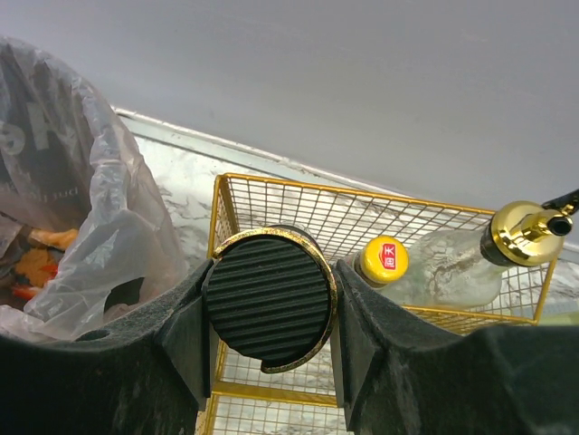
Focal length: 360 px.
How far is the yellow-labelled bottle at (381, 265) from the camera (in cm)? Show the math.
Actual size ≈ 3.1 cm
Endpoints: (368, 244), (392, 281)
Size in the image = sqrt((392 - 368)^2 + (281 - 244)^2) = 44 px
Distance = focal length * actual size / size in the image = 360 * 3.1 / 44 = 25.4 cm
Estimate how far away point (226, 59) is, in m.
0.365
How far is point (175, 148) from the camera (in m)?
0.524
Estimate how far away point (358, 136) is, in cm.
42.3
